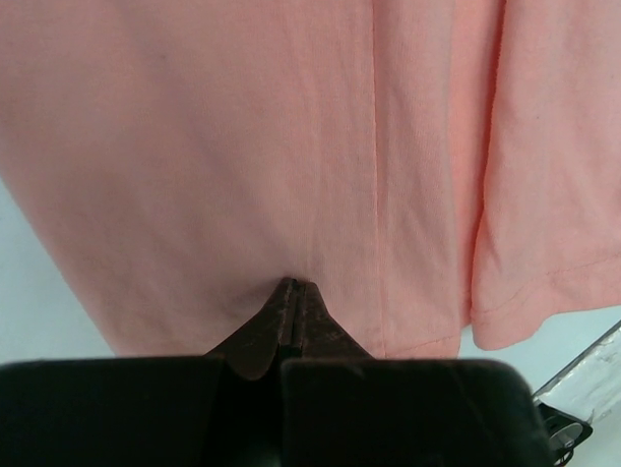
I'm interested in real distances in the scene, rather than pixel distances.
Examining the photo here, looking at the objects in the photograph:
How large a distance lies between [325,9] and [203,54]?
0.035 metres

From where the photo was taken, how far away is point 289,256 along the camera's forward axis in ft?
0.463

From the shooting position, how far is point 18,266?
119mm

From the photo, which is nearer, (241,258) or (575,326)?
(241,258)

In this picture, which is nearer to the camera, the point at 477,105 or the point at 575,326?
the point at 477,105

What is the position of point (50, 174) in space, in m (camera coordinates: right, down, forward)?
(-0.071, -0.016, 0.109)

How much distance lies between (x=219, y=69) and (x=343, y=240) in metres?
0.069

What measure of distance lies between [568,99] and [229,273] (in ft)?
0.447

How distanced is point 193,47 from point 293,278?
0.264 feet

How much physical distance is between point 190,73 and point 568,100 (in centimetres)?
13.0

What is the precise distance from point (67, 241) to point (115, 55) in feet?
0.183

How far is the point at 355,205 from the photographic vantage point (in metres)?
0.139

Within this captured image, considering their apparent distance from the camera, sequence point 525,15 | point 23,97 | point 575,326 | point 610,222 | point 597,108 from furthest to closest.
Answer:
point 575,326
point 610,222
point 597,108
point 525,15
point 23,97

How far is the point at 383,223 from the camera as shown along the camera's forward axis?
0.146m

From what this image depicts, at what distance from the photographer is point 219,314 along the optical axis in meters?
0.145

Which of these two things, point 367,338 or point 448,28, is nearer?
point 448,28

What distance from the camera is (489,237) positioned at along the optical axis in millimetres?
160

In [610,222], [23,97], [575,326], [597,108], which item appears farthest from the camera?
[575,326]

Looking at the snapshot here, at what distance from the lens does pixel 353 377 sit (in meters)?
0.033

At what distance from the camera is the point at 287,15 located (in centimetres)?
10.6

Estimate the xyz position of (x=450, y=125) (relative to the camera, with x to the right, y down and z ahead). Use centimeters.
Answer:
(4.9, -3.7, 13.7)

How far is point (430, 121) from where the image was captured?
0.422 feet

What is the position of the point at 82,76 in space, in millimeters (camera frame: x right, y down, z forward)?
(-57, -39, 101)
